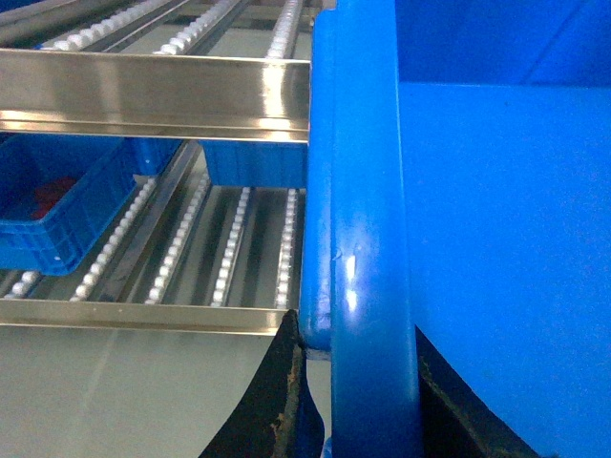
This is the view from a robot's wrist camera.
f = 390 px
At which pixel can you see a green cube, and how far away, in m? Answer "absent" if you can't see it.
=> absent
